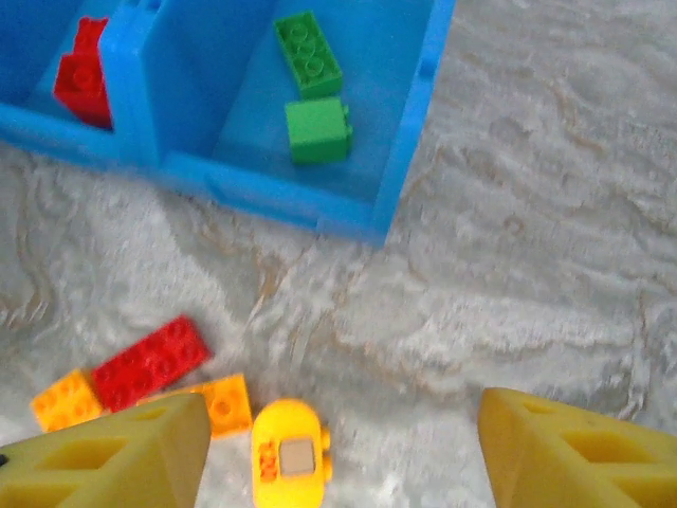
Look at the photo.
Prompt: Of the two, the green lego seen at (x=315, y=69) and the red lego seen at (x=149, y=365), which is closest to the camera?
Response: The red lego sits closer.

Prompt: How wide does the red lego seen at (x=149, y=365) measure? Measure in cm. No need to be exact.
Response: I'd put it at 3 cm.

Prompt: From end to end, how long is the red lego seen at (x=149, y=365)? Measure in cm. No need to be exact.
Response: About 7 cm, I think.

